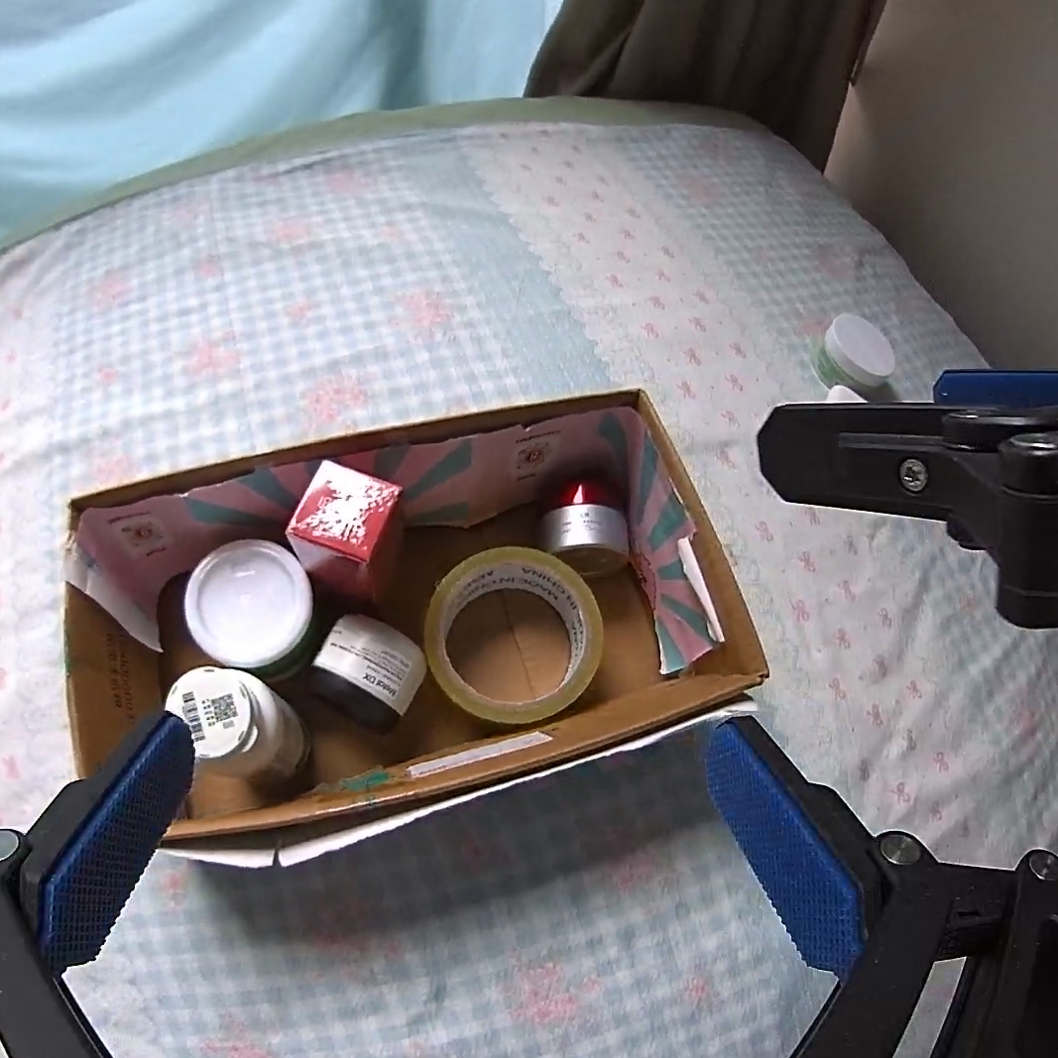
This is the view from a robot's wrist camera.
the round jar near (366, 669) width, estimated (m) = 0.05
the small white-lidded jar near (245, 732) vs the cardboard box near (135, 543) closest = small white-lidded jar
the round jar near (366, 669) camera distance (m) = 0.29
